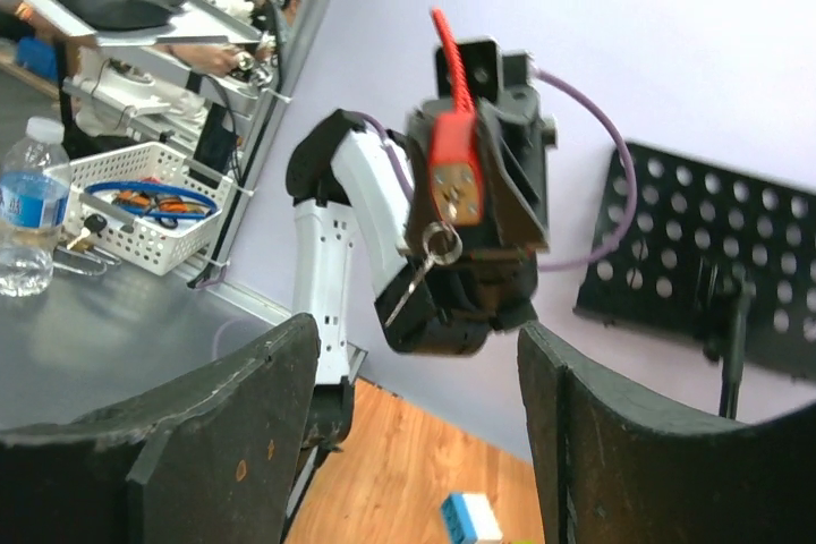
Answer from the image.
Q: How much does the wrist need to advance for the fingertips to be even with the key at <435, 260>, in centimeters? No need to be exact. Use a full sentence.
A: Along where the gripper points, the separation between its tips and the key at <435, 260> is 7 centimeters.
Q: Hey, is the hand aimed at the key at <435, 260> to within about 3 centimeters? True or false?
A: false
